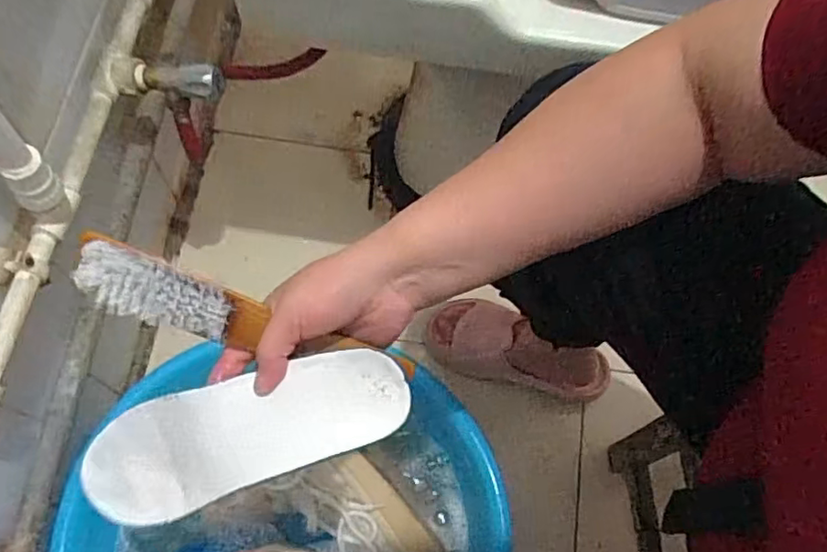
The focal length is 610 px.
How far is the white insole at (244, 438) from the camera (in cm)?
38.3
